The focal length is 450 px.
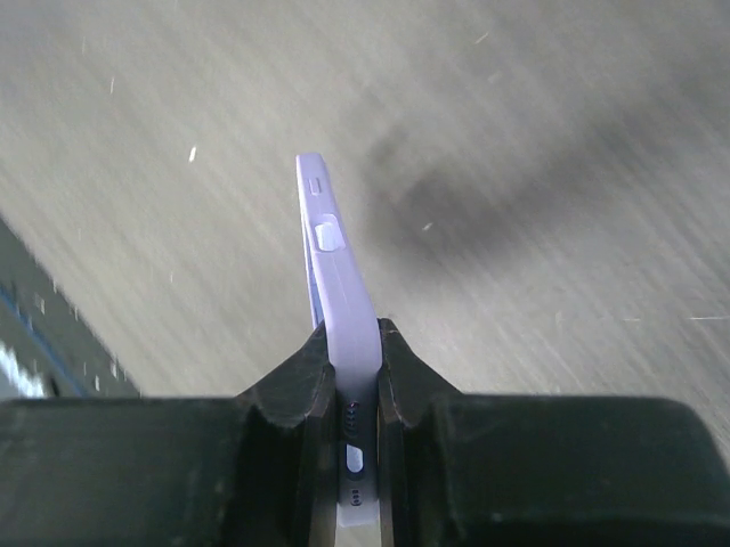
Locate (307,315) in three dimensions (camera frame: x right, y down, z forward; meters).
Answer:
(-0.042, 0.030, 0.317)

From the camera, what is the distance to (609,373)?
0.264 metres

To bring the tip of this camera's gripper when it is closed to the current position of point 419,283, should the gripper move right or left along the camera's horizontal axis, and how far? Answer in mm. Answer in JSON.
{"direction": "right", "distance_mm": 36}

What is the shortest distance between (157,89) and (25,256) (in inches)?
8.21

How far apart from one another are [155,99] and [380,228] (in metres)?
0.185

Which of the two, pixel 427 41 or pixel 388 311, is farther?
pixel 388 311

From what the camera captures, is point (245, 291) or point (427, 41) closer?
point (427, 41)

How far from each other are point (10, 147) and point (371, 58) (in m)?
0.315

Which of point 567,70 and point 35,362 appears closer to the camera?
point 567,70

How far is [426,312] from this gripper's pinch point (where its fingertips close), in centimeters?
14.7

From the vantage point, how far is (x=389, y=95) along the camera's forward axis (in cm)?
26.3

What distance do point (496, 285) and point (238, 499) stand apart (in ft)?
0.820

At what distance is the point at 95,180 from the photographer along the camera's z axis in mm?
347

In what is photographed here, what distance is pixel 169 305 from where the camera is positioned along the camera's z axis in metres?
0.355

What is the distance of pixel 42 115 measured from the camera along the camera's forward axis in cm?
34.7

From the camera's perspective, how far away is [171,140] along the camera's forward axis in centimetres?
31.7

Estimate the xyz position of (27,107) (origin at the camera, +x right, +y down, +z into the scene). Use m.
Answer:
(-0.268, -0.131, 0.349)

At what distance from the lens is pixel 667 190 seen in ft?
0.761

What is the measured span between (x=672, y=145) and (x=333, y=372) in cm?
22.6

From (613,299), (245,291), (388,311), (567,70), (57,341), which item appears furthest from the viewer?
(57,341)

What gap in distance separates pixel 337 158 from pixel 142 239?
176 mm

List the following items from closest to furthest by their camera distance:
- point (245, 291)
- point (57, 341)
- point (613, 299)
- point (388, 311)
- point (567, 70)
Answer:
1. point (567, 70)
2. point (613, 299)
3. point (388, 311)
4. point (245, 291)
5. point (57, 341)

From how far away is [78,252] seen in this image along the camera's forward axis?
37.1 centimetres

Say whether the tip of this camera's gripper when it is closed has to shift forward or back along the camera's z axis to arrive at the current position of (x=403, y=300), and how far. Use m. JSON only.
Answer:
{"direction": "forward", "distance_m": 0.143}

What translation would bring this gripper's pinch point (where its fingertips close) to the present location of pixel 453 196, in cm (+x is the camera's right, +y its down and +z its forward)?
(5.4, -6.4, 11.7)

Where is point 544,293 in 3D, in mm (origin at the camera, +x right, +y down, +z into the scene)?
(105, 12, 264)

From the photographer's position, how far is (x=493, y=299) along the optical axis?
0.900 feet
